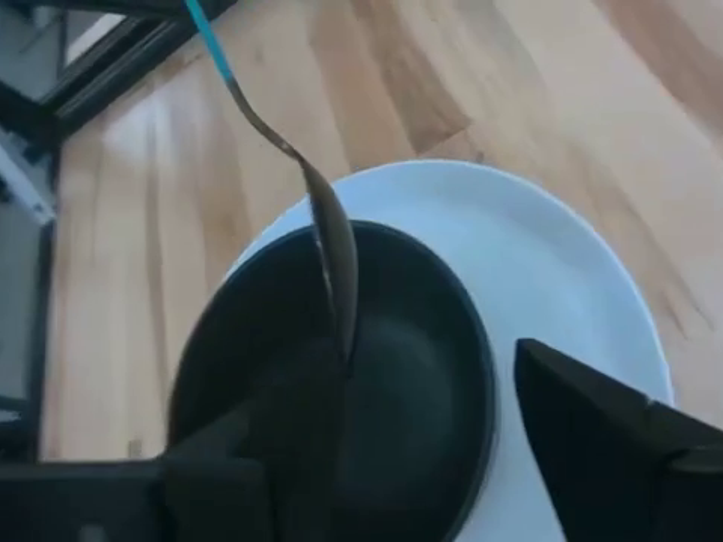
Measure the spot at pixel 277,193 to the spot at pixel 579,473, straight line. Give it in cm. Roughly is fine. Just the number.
31
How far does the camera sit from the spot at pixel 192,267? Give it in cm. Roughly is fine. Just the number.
38
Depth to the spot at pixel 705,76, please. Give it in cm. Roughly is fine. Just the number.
23
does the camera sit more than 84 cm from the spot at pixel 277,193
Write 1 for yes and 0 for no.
0
